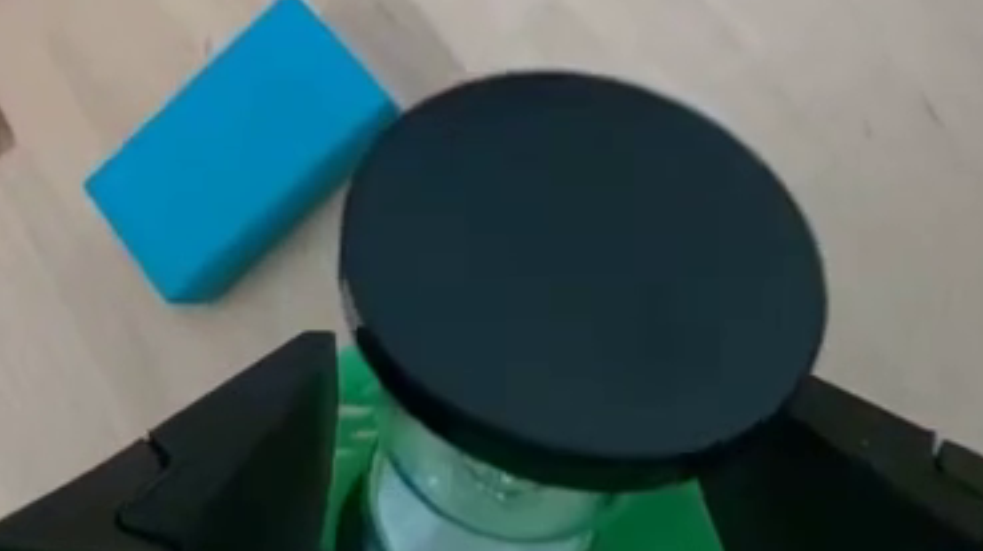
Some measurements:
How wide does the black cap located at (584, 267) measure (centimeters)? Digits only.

4.2

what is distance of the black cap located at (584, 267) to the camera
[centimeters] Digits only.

7.5

